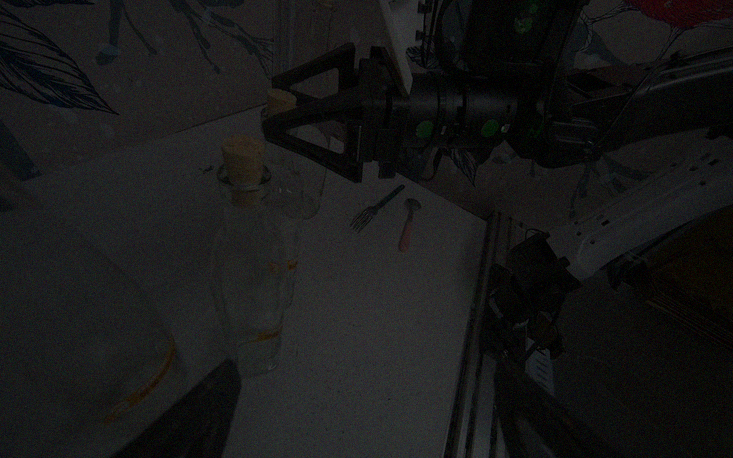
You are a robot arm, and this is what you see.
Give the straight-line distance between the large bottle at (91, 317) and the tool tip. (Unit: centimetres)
17.0
